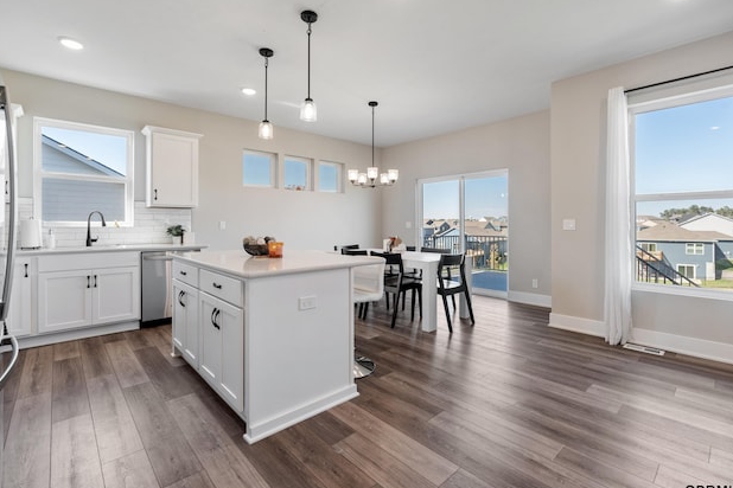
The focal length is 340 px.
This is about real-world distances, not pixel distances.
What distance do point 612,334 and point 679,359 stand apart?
508 millimetres

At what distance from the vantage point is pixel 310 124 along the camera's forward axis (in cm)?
562

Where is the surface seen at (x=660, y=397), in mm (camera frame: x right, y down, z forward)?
(1994, 1042, 2296)

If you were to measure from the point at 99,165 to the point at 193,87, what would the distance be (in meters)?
1.52

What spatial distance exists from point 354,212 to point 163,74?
3814mm

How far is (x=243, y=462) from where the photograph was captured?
1700 millimetres

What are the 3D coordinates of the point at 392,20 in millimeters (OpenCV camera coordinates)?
(206, -1784, 2757)

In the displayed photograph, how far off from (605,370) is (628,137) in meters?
2.27

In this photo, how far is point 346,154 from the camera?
260 inches

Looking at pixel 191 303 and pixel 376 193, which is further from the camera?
pixel 376 193

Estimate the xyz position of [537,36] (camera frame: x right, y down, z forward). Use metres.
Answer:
(1.48, -1.80, 2.96)

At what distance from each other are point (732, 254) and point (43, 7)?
233 inches

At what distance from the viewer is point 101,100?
414 cm

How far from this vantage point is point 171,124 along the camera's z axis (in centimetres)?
462

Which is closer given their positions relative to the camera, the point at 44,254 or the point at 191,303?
the point at 191,303

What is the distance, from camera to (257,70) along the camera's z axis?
3.64 m

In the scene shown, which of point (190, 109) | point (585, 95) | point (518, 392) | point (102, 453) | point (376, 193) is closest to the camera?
point (102, 453)

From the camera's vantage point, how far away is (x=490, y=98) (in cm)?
447

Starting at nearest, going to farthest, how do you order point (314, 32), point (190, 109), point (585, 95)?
point (314, 32)
point (585, 95)
point (190, 109)

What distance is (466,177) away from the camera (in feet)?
19.6

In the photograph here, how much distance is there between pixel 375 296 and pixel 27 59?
161 inches

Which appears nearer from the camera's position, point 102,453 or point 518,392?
point 102,453

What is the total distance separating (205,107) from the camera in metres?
4.76
